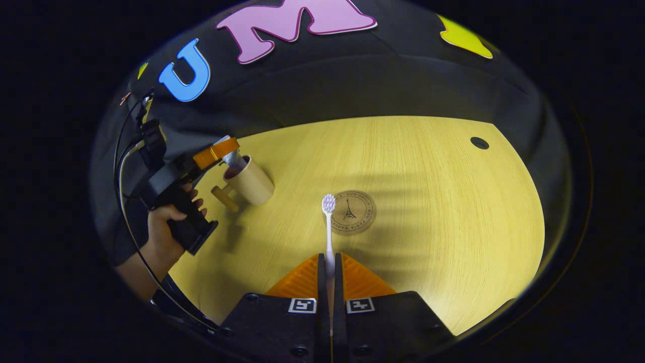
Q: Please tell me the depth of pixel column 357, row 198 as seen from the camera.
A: ~0.28 metres
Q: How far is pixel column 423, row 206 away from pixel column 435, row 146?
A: ~0.19 metres
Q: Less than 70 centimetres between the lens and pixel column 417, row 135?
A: Yes
